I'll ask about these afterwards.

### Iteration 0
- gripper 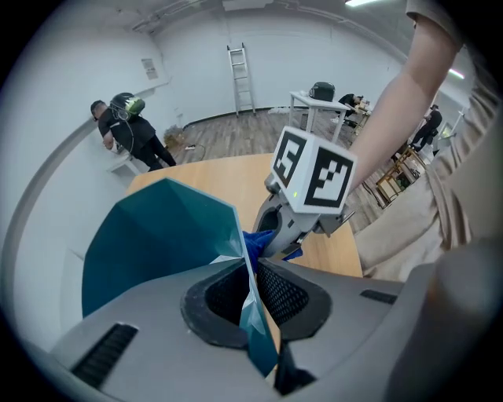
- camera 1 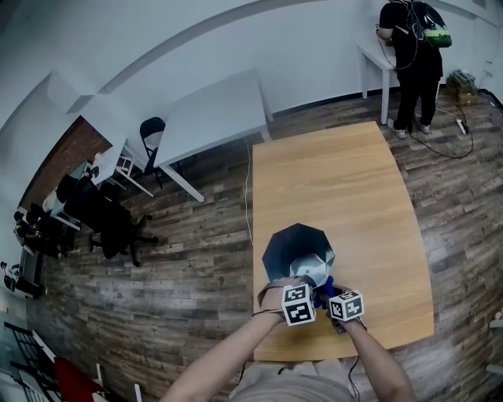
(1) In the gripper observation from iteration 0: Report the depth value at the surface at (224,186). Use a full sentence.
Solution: From the look of it, the surface at (224,186) is 50.6 centimetres from the camera.

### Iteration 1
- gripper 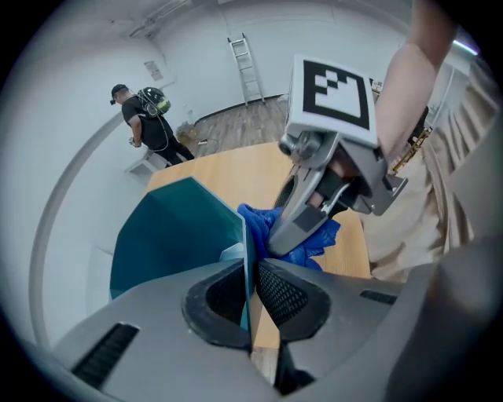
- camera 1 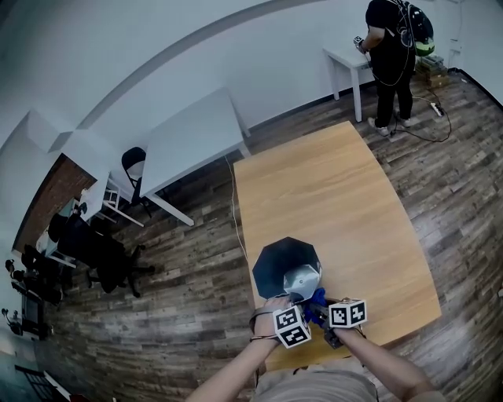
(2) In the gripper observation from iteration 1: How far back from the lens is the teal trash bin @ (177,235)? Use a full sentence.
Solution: From the look of it, the teal trash bin @ (177,235) is 18.0 centimetres from the camera.

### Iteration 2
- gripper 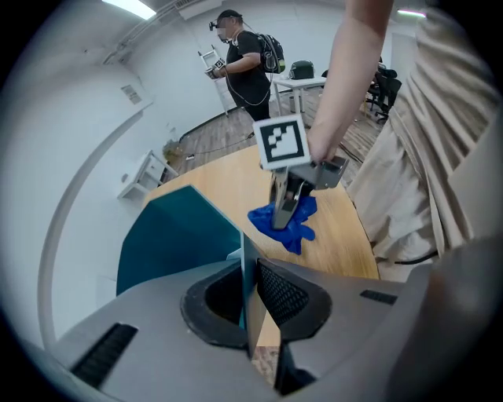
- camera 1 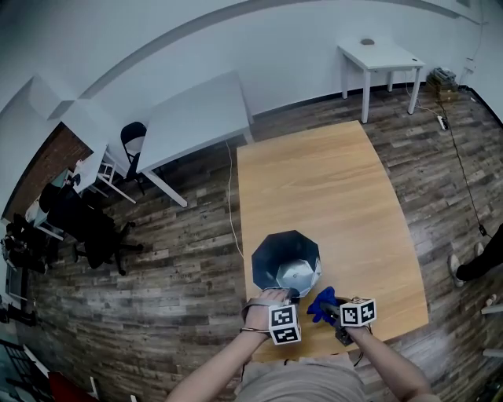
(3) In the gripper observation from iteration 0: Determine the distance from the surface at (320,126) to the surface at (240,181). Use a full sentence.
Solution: A straight line from the surface at (320,126) to the surface at (240,181) would be 307.0 centimetres long.
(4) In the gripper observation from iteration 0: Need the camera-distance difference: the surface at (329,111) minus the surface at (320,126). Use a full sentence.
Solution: The offset in depth of the surface at (329,111) relative to the surface at (320,126) is 62.8 centimetres.
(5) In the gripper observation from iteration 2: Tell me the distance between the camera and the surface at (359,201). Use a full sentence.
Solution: The estimated depth of the surface at (359,201) from the camera is 30.1 centimetres.
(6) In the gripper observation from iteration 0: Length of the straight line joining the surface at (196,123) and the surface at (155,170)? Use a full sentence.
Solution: The actual distance between the surface at (196,123) and the surface at (155,170) is close to 362.8 centimetres.
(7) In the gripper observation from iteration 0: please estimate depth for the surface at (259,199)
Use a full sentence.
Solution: The surface at (259,199) appears at a camera distance of 45.7 centimetres.
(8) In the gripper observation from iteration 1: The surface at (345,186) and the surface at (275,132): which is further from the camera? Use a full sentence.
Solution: Between the surface at (345,186) and the surface at (275,132), the one lying at greater depth is the surface at (275,132).
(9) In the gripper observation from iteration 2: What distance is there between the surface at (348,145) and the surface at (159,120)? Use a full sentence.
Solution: The estimated distance from the surface at (159,120) to the surface at (348,145) is 441.6 centimetres.
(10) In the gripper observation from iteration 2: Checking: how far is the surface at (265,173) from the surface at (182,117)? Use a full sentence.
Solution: Between the surface at (265,173) and the surface at (182,117), the distance is 402.7 centimetres.
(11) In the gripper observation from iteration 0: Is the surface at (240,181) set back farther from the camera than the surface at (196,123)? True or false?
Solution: False
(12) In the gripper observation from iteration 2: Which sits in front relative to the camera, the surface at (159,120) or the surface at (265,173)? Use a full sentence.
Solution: Depth-wise, of the surface at (159,120) and the surface at (265,173), the nearer is the surface at (265,173).
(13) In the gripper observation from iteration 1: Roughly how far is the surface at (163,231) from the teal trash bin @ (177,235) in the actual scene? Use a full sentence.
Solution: As the crow flies, the surface at (163,231) to the teal trash bin @ (177,235) is 2.4 centimetres.
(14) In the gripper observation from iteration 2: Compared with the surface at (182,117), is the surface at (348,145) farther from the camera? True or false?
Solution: False
